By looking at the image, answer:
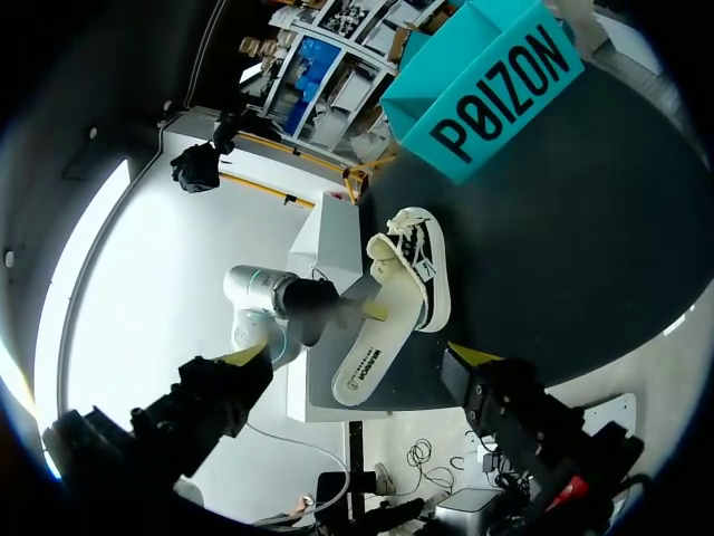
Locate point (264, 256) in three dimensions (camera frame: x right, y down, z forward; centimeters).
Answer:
(-80.4, -8.1, 188.9)

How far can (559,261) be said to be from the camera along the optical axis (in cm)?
21.7

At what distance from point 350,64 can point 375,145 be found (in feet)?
3.202

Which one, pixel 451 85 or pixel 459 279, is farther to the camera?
pixel 459 279

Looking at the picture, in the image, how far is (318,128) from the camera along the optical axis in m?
2.119

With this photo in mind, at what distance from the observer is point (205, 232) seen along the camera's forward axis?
1.681 m

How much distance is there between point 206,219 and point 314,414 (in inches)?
69.69

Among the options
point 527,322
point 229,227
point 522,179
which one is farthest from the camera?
point 229,227

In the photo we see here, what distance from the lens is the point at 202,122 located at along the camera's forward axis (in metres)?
1.850

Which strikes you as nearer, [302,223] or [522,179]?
[522,179]

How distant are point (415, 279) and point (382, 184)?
1.453 feet

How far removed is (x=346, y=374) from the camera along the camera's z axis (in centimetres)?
31.6

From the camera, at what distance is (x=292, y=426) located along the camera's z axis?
138.5 centimetres

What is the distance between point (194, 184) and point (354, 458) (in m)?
2.397

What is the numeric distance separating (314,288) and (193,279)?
5.253 ft

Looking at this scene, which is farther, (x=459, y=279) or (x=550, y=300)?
(x=459, y=279)

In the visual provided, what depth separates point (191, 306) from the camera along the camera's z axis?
1.386 metres

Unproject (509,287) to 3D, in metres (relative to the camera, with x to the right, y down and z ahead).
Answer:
(0.210, 0.030, 0.279)

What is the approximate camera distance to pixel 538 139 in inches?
10.13

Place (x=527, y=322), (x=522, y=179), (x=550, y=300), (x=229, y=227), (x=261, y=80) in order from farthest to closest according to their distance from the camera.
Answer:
(x=261, y=80) > (x=229, y=227) > (x=522, y=179) > (x=527, y=322) > (x=550, y=300)

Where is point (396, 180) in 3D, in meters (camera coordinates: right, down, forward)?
(0.107, -0.245, 0.637)

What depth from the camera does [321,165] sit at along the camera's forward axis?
7.814ft

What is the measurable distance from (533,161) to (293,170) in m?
2.339
